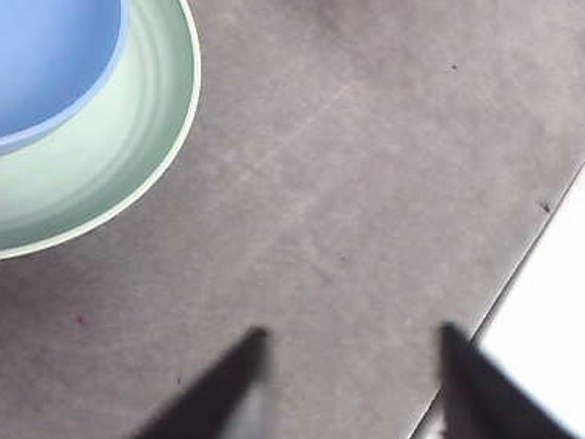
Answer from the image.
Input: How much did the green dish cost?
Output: Can't tell from the photo
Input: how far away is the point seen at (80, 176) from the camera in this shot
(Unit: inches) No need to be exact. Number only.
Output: 12
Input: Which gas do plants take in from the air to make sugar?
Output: Carbon dioxide
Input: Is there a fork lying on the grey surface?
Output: No, there is no fork in view.
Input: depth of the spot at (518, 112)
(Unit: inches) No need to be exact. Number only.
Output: 18
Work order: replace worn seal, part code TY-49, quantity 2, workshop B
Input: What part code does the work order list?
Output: TY-49
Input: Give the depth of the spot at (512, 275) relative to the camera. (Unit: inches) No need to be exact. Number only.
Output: 16
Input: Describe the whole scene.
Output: A blue bowl sits inside a larger pale green dish at the top left, both cut off by the edge of the photo. They rest on a mottled grey surface with a few small specks on it, and a bright white area lies beyond its edge at the right. Two blurry dark gripper fingers show at the bottom.
